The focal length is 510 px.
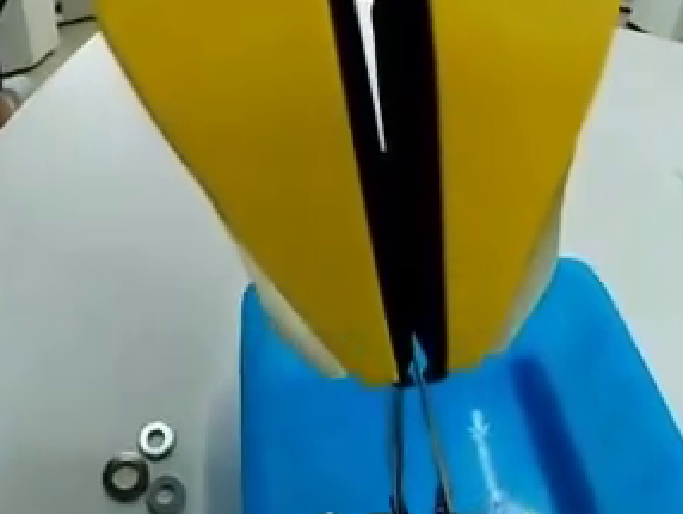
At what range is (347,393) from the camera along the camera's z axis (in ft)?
0.613

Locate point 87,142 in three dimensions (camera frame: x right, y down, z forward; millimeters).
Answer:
(-198, -89, 348)

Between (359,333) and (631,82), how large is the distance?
21.80 inches

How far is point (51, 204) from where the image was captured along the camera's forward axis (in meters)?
0.289

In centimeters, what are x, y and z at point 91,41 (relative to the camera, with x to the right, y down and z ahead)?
(-33.4, -27.9, 56.0)

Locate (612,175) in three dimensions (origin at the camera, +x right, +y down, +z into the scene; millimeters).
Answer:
(185, -60, 312)

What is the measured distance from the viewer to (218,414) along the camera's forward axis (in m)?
0.183

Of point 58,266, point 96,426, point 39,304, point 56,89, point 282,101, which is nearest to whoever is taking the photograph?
point 282,101

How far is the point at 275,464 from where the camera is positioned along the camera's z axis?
0.163 metres

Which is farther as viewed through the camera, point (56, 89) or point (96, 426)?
point (56, 89)

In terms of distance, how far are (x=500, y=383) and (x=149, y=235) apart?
194 millimetres

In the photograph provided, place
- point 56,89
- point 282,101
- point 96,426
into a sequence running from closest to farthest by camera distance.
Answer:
point 282,101
point 96,426
point 56,89

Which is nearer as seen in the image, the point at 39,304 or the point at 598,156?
the point at 39,304

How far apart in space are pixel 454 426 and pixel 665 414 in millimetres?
78

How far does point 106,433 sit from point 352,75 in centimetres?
18.2

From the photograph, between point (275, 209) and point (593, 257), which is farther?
point (593, 257)

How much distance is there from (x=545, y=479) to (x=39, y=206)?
322 millimetres

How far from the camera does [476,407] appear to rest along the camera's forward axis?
181 millimetres

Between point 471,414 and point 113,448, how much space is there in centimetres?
13.9

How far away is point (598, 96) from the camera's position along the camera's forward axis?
420 mm

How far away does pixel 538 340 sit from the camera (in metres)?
0.188

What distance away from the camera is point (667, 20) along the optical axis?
2.963 m

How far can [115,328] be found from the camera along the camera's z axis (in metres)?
0.215
